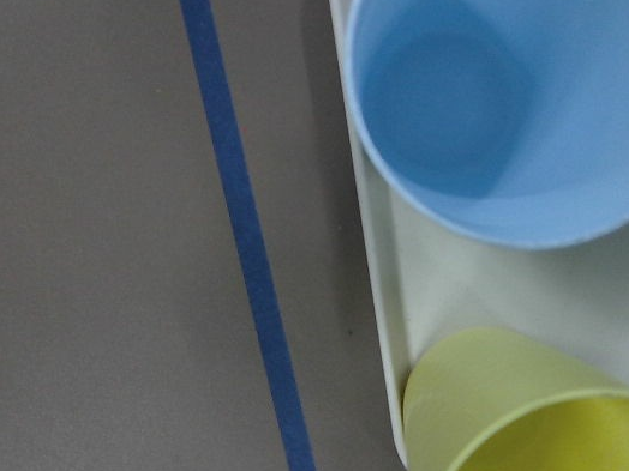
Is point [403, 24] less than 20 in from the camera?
Yes
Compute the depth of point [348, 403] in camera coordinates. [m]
Roughly 0.204 m
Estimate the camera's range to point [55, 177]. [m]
Roughly 0.194 m
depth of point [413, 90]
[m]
Roughly 0.187 m
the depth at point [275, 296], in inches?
Roughly 7.8 in
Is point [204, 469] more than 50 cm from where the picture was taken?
No
